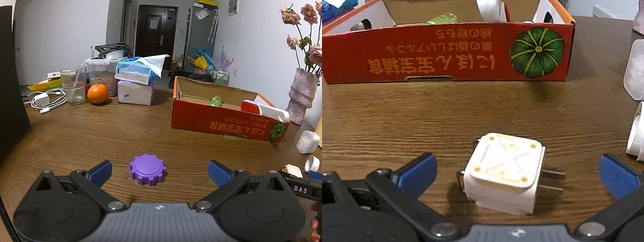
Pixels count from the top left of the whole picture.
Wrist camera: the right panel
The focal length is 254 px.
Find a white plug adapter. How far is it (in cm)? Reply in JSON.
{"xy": [504, 176], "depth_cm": 13.7}
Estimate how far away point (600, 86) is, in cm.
29.2
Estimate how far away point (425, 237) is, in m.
0.054
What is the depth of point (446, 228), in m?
0.056
